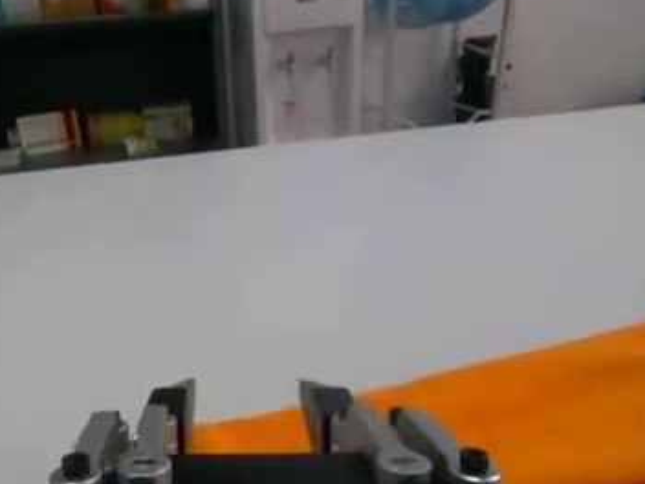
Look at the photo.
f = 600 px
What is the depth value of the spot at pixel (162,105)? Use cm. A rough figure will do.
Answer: 183 cm
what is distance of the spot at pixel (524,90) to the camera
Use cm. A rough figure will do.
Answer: 230 cm
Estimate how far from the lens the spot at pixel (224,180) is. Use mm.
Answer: 599 mm
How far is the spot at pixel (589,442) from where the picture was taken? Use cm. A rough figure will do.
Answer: 29 cm
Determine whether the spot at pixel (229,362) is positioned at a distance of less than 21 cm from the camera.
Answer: No
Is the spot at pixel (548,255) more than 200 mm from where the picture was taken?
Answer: Yes
